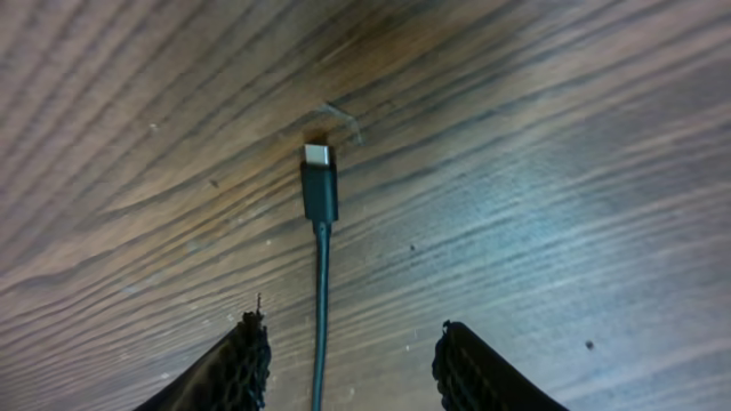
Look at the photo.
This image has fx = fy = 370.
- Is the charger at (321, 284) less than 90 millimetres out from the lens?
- no
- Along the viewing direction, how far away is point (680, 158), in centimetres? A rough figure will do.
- 11 centimetres
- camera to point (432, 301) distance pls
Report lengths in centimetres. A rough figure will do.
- 15 centimetres
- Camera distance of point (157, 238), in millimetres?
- 148 millimetres
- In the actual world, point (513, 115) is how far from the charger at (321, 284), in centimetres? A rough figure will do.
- 9 centimetres
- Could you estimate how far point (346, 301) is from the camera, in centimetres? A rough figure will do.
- 15 centimetres
